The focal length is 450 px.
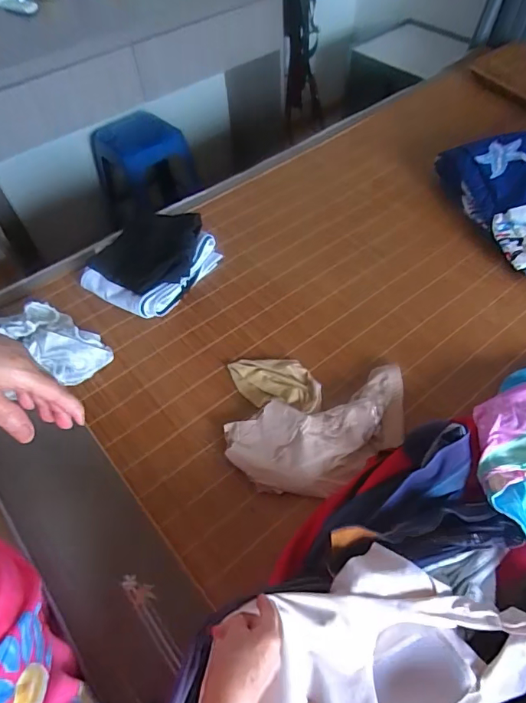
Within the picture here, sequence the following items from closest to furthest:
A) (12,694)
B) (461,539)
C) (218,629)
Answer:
(12,694) → (218,629) → (461,539)

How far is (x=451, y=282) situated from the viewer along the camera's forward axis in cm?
101.1

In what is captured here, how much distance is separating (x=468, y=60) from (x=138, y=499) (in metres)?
1.761

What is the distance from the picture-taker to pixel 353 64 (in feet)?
7.193

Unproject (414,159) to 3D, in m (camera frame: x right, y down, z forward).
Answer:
(0.432, -0.532, 1.316)

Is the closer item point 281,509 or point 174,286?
point 281,509

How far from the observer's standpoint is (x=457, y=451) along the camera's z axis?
67.0cm

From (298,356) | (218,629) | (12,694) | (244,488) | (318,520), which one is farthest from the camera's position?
(298,356)

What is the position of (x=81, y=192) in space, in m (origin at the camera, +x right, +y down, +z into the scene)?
(-0.816, -0.706, 2.147)

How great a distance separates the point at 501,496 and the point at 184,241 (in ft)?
2.616

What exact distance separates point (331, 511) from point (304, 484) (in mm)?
74

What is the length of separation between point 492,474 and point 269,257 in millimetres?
693

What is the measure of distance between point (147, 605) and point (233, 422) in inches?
12.25

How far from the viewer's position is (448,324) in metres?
0.937

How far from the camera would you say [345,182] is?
129.0 centimetres

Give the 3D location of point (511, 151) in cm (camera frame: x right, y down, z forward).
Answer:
(58.8, -46.5, 109.2)

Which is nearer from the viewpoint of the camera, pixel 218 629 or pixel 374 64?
pixel 218 629

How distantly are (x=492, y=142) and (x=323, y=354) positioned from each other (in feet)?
2.344

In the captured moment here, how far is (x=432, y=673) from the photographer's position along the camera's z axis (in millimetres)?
478

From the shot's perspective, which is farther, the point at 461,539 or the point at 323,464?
the point at 323,464

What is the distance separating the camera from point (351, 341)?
36.42 inches

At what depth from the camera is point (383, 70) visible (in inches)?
85.82

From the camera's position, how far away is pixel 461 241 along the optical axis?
1.093 metres
